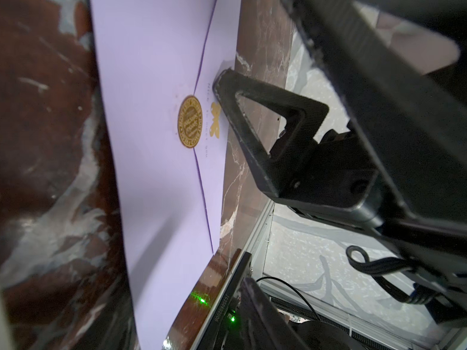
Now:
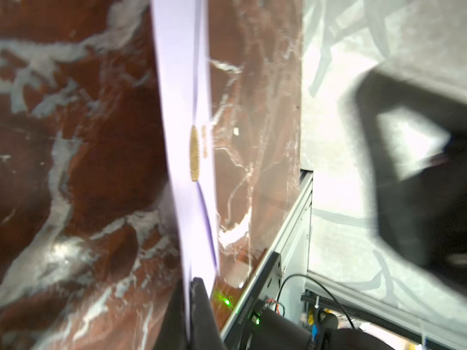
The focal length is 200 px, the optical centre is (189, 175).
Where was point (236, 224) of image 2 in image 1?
[226, 221]
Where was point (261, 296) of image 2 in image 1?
[235, 295]
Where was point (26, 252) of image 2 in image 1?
[44, 218]
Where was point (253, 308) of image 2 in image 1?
[229, 305]
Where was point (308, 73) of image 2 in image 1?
hidden
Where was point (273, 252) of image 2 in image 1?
[245, 252]
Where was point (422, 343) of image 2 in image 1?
[349, 334]
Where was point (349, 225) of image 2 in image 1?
[302, 232]
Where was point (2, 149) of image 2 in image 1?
[40, 75]
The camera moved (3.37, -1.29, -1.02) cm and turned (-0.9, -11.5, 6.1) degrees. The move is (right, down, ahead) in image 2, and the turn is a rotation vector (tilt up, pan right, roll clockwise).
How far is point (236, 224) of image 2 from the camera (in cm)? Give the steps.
Same point in image 1: (226, 221)
Lens distortion: small
Without the rotation = (226, 221) rotated by (0.9, 11.5, -6.1) degrees = (274, 214)
Shift in x = 274 - 236 = 38 px
Pixels from centre = 274 - 189 = 85 px
Depth = (focal length * move right - pixels from centre * move ahead) / shift = (200 * 3.37 - 85 * (-1.02)) / 38 = (674 - (-86.7)) / 38 = 760.7 / 38 = 20.0 cm
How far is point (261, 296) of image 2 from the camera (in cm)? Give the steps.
Same point in image 1: (235, 295)
Lens distortion: small, but non-square pixels can throw off triangulation
Depth ≈ 25.4 cm
